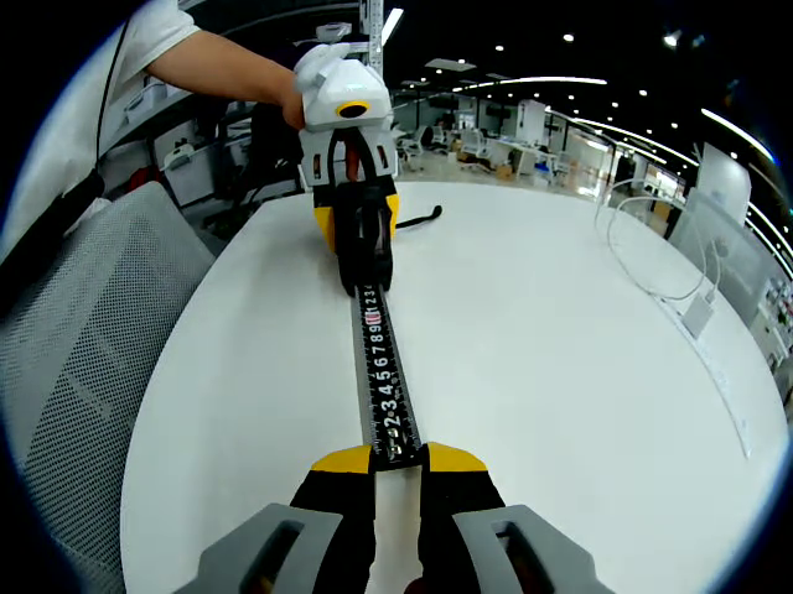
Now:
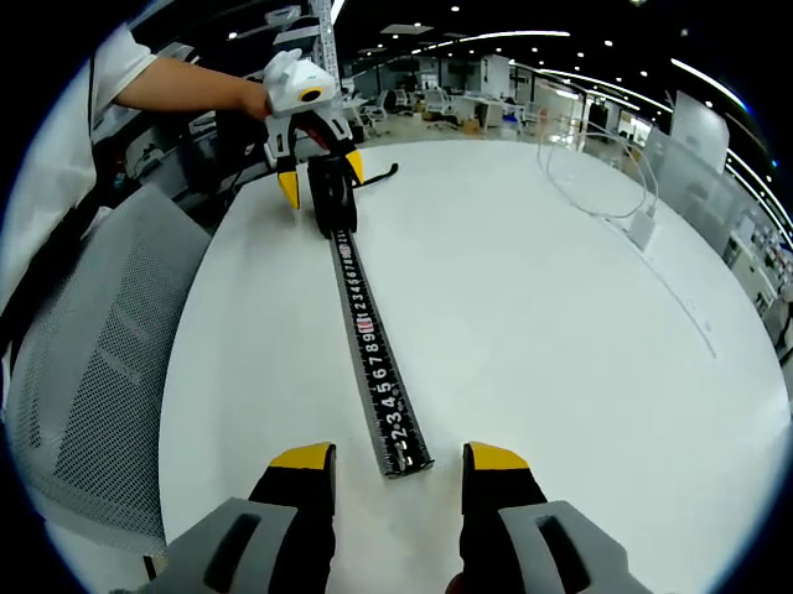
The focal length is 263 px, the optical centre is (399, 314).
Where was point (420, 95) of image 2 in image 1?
[457, 135]
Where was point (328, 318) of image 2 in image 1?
[337, 415]
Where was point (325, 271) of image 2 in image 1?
[339, 340]
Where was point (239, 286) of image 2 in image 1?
[231, 333]
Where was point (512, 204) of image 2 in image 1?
[568, 273]
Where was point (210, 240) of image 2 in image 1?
[213, 260]
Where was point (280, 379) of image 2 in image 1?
[264, 488]
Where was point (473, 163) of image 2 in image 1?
[521, 215]
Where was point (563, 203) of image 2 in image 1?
[617, 274]
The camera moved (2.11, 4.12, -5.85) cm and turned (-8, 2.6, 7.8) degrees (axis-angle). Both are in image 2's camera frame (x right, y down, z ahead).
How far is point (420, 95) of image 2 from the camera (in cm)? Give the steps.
Same point in image 1: (457, 135)
Lens distortion: too large to triangulate
Depth ≈ 379.6 cm
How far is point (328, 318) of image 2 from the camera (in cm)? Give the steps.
Same point in image 1: (337, 415)
Lens distortion: too large to triangulate
Depth ≈ 21.0 cm
